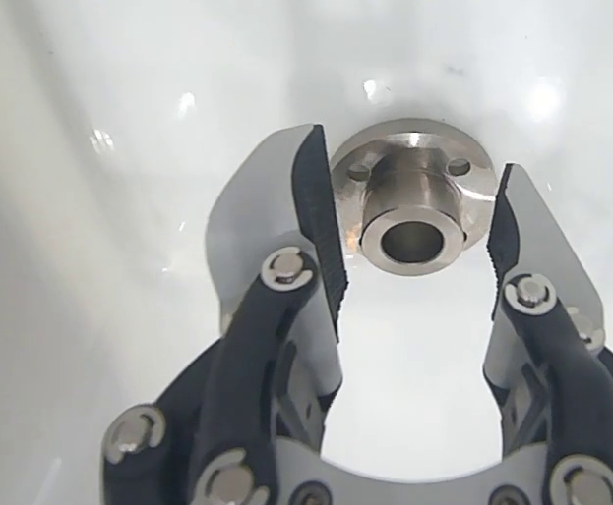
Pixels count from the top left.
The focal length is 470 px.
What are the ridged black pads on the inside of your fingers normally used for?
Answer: They give extra grip so that objects don't slip.
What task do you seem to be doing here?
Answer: Lining up to grasp a metal part
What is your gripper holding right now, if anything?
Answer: Nothing yet
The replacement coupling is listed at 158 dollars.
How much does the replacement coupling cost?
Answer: 158 dollars
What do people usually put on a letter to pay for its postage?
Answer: A stamp
How far does the silver flanged metal hub at pixel 410,202 lie from the point of view of this shot?
Answer: Approximately 12.4 cm.
